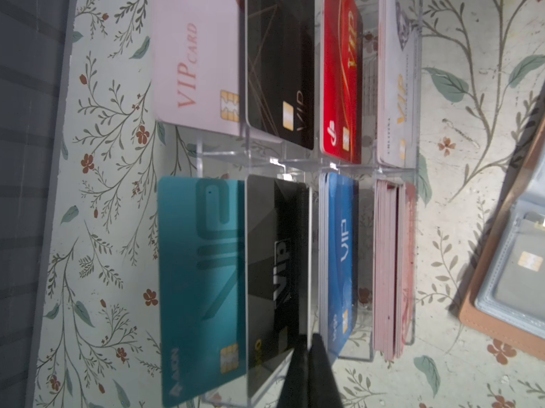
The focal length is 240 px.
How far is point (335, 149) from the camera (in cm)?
11.9
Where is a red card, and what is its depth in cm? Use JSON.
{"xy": [341, 40], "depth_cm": 12.1}
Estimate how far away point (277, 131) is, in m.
0.110
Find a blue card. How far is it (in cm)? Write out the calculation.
Location: (202, 286)
Opposite edges: (200, 178), (204, 392)
Apparent size = √((204 - 200)² + (392 - 178)²) = 214 px
True size ≈ 8.8 cm
Depth = focal length × true size / apparent size = 240 × 8.8 / 214 = 9.9 cm
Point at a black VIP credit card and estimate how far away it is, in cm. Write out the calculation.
Location: (277, 206)
Opposite edges: (277, 179), (279, 365)
Apparent size = √((279 - 277)² + (365 - 179)²) = 186 px
True size ≈ 8.3 cm
Depth = focal length × true size / apparent size = 240 × 8.3 / 186 = 10.7 cm
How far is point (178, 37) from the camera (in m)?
0.089
